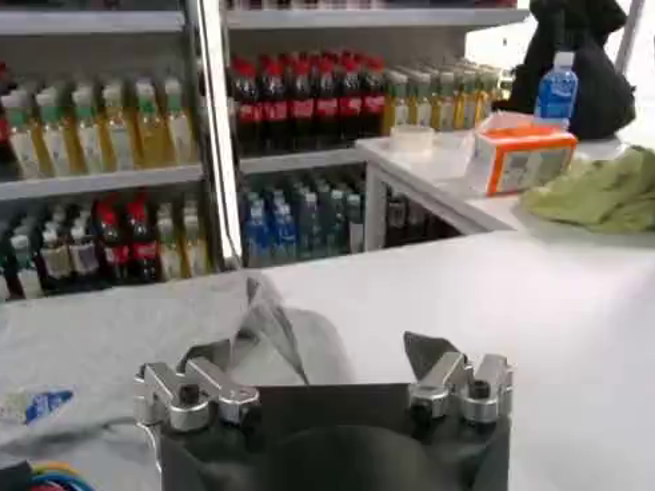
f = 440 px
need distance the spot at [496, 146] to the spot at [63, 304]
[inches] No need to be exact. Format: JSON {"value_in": 24}
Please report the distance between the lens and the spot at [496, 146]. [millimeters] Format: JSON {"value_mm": 682}
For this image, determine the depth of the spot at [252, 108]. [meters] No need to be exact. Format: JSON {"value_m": 1.15}
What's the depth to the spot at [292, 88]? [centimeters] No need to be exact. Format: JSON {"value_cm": 118}
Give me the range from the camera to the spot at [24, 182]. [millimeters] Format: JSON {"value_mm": 1009}
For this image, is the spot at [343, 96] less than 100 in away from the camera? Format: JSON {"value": true}
